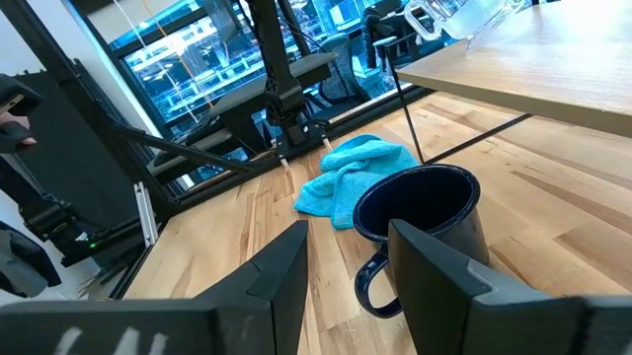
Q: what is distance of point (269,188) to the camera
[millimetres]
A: 669 mm.
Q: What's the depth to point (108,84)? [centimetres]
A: 334.1 cm.
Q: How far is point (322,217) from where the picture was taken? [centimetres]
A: 47.8 cm.
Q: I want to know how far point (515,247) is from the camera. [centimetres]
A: 28.9 cm.
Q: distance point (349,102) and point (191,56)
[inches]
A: 70.8 in.
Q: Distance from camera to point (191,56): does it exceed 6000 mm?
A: No.
